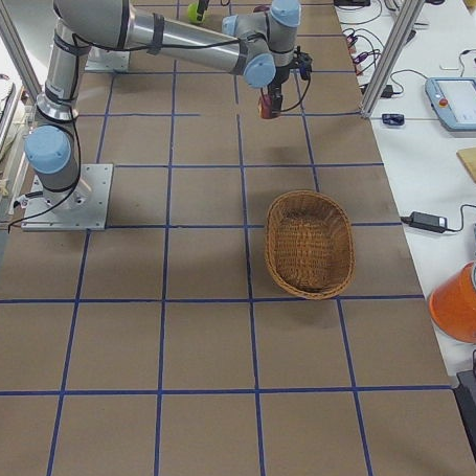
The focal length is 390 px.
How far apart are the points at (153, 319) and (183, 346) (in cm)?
11.1
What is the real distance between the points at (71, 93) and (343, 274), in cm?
87.1
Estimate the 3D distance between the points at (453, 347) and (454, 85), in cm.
112.2
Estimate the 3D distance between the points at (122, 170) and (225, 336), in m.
0.656
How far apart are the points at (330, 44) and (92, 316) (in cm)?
145.5
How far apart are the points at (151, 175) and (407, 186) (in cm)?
88.9
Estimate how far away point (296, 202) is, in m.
1.174
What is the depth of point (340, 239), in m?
1.102
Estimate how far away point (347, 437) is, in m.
0.891
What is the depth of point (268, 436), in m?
0.895
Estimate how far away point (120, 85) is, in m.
1.505
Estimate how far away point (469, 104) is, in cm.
152.0
